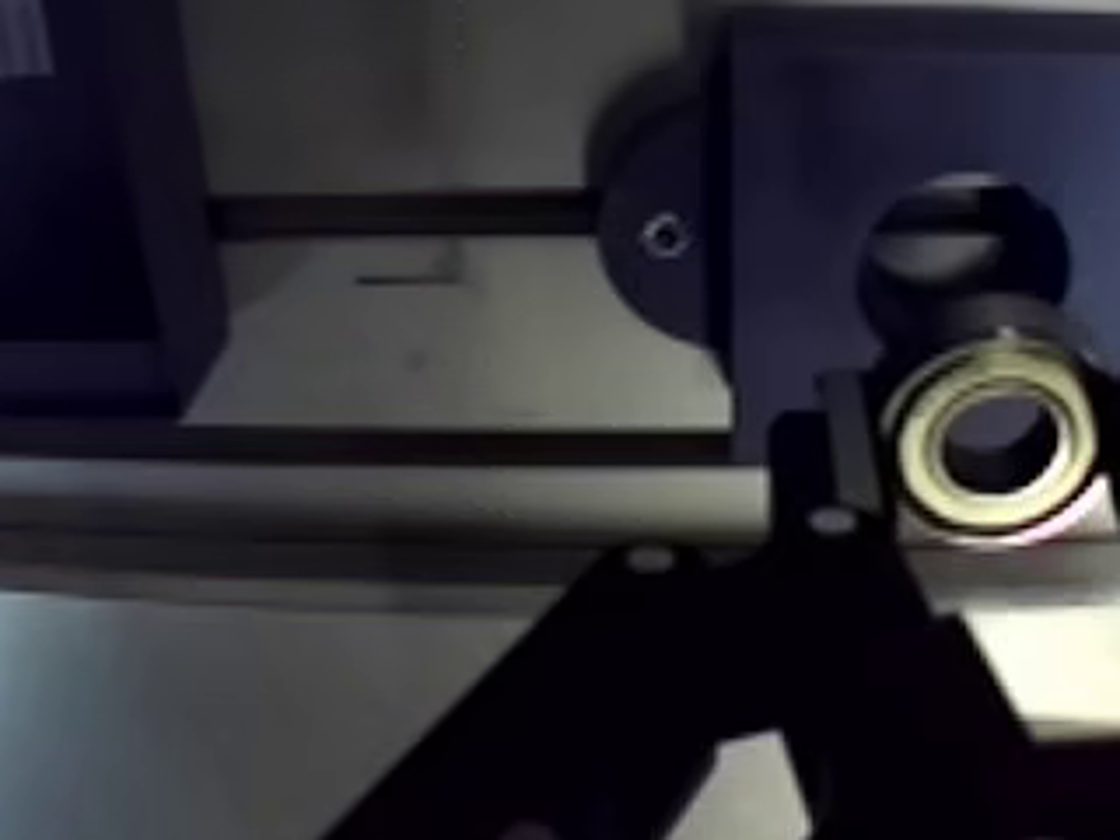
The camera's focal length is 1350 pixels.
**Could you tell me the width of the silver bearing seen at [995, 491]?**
Side to side, the width of the silver bearing seen at [995, 491] is about 27 millimeters.

